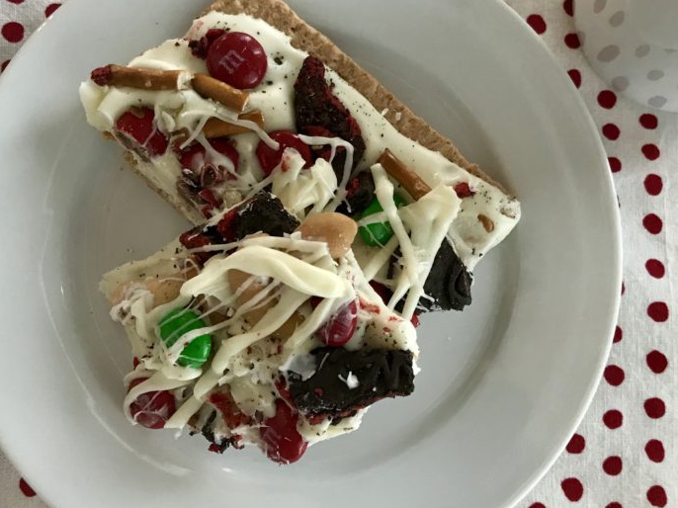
> What depth would a depth sensor at the camera report for the white ceramic plate? (Unit: cm) Write numbers in words.
twenty-eight centimetres
> longest dimension the broken pretzel stick seen at (x=135, y=77)
(Unit: cm) Write numbers in words.
two centimetres
> How long is the dark chocolate piece seen at (x=335, y=376) at its longest point? (Unit: cm) Write numbers in words.
three centimetres
